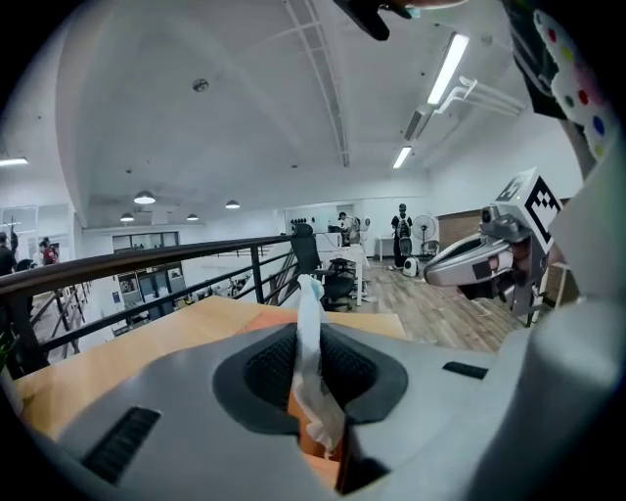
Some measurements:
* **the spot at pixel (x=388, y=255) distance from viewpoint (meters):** 5.01
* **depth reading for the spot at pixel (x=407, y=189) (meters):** 4.68
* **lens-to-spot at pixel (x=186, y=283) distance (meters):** 6.57
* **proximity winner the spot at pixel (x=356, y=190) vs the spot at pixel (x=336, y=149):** spot at pixel (x=336, y=149)
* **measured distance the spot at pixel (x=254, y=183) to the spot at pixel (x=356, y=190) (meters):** 4.10
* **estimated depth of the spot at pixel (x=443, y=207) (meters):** 3.84
